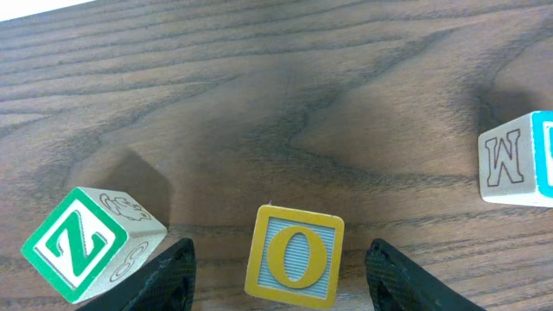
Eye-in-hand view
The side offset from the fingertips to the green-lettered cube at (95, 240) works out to 64 millimetres to the left.
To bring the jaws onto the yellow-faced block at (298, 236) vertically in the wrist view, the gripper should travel 7 millimetres up.
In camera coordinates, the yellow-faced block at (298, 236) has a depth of 94 millimetres.
